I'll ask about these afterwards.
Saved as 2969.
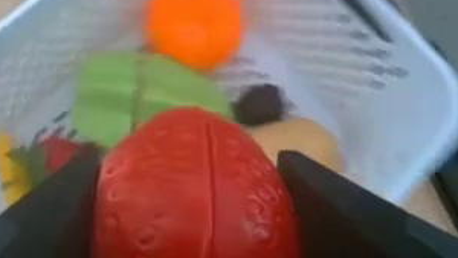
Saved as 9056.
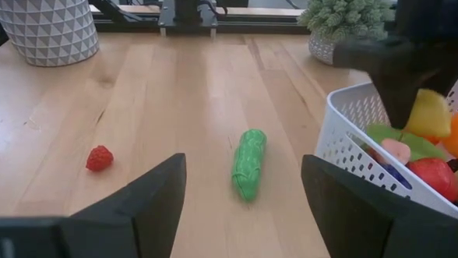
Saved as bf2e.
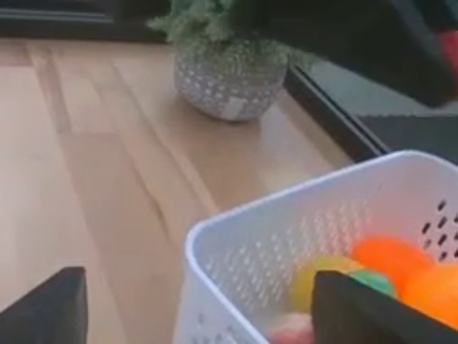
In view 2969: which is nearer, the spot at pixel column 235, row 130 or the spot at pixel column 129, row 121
the spot at pixel column 235, row 130
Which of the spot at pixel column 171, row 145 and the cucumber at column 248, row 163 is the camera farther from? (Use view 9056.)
the spot at pixel column 171, row 145
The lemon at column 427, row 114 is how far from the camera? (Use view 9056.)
242 mm
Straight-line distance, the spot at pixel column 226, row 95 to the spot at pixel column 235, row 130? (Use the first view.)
181 mm
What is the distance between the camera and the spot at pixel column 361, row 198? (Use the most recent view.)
344 mm
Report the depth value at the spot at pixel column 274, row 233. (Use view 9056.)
232 mm
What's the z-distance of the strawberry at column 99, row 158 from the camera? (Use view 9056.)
258 mm
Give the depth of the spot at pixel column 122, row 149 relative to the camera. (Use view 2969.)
94 mm
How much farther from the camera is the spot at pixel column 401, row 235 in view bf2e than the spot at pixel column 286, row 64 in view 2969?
85 mm
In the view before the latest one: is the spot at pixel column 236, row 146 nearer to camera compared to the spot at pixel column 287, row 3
yep
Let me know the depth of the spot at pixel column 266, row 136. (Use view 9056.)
327 mm
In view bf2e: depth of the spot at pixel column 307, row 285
315 mm
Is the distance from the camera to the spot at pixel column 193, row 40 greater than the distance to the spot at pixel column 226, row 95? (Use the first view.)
nope
